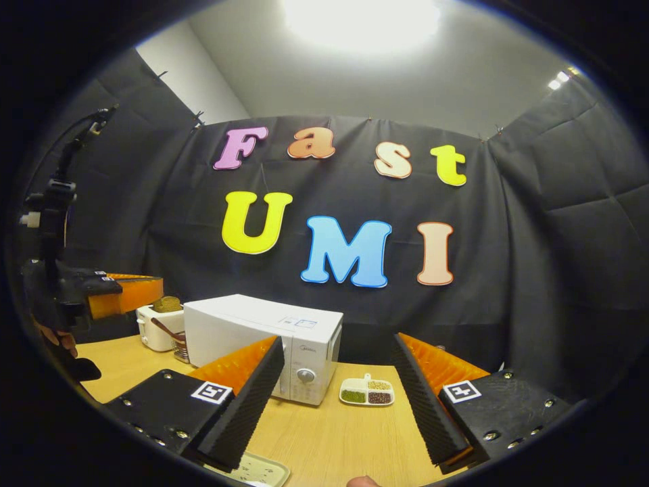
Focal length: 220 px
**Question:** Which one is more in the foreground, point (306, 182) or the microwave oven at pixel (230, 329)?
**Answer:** The microwave oven at pixel (230, 329)

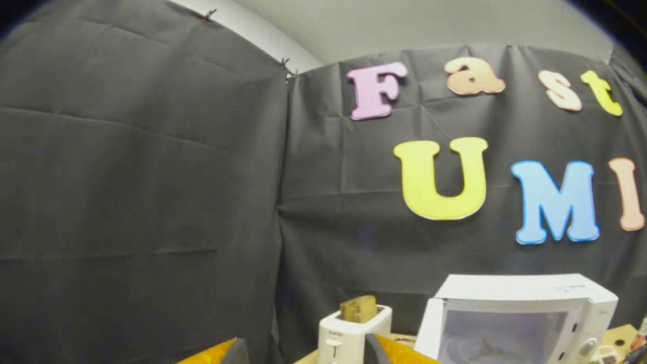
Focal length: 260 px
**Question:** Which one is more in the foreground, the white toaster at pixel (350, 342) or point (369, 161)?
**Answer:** The white toaster at pixel (350, 342)

